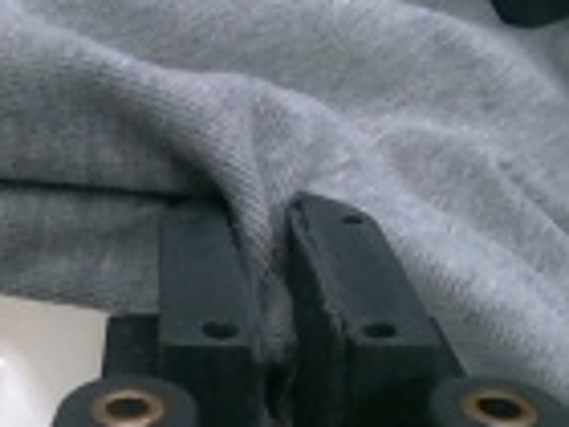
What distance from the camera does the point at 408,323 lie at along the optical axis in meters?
0.084

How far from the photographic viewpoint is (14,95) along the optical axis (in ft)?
0.347

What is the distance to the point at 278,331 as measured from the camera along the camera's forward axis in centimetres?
10.0

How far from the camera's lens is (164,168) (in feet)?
0.368

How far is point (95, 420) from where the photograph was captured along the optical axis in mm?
69

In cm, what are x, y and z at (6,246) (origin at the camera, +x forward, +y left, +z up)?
(11.2, 3.7, -0.4)

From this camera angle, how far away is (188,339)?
7.9cm

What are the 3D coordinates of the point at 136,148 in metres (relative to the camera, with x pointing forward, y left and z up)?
(0.110, 0.019, 0.008)

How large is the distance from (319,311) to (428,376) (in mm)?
13

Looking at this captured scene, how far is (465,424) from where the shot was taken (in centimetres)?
7.2

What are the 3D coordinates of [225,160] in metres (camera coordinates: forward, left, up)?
(0.106, 0.007, 0.006)

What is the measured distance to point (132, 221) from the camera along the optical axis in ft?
0.381

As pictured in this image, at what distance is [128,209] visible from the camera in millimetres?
116
